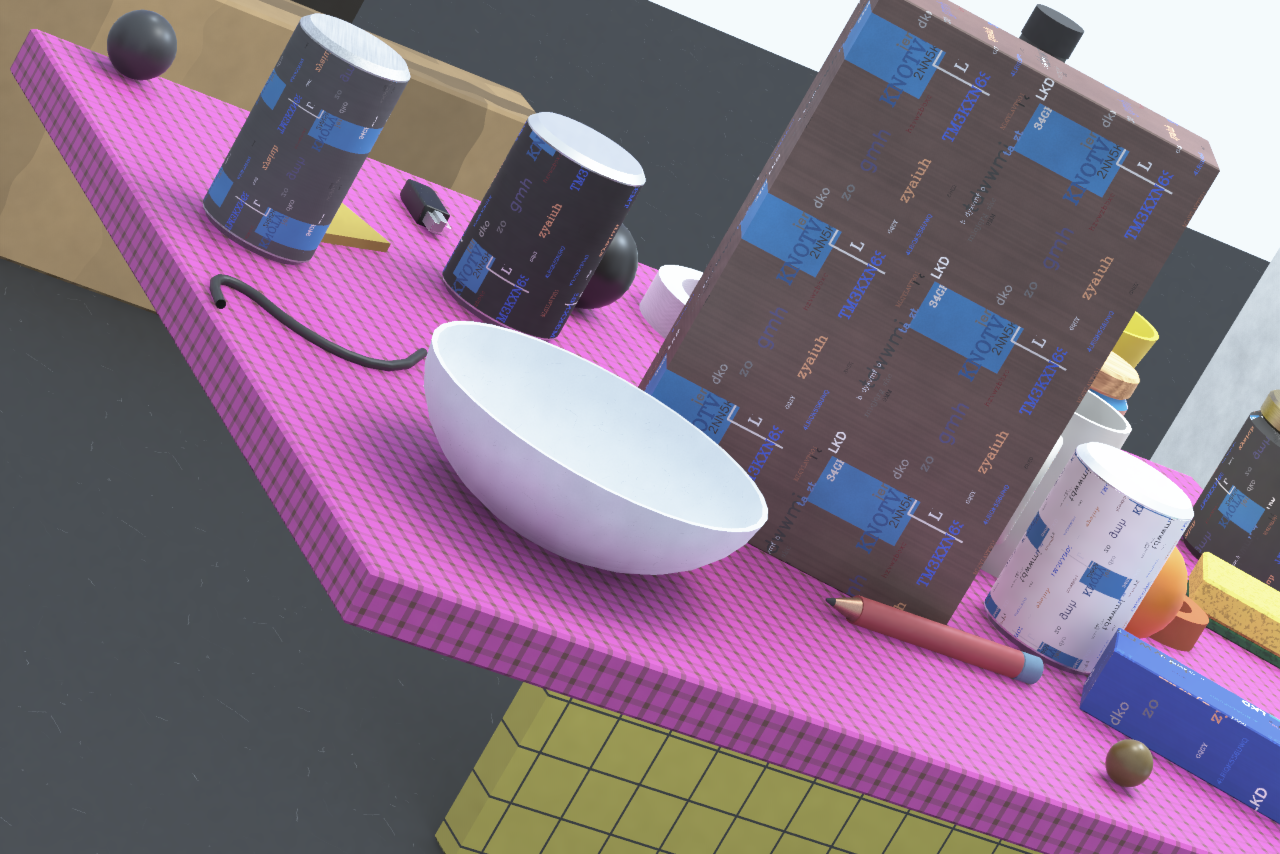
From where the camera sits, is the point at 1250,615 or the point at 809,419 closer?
the point at 809,419

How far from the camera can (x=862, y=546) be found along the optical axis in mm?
2711

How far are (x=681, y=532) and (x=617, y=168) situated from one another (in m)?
0.38

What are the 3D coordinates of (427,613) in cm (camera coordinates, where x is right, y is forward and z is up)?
(-10.0, 239.8, -8.8)

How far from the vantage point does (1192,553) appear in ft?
10.37

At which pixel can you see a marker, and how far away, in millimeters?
(939, 638), 2699 millimeters

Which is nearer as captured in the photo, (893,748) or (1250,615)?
(893,748)

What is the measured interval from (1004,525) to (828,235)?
0.19 meters

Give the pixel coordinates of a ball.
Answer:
[1129, 763]

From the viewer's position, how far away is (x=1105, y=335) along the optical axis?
2.67 meters

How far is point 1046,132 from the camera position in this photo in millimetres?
2640

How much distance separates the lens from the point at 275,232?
2714mm

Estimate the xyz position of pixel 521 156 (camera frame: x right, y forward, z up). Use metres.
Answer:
(-0.065, 2.812, 0.149)

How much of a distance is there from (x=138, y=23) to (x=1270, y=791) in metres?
0.76

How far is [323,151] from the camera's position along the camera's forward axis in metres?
2.70

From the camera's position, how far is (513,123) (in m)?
5.47

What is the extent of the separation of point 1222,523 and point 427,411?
69.4 centimetres

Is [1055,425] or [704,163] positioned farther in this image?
[704,163]

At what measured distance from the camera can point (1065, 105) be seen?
2636mm
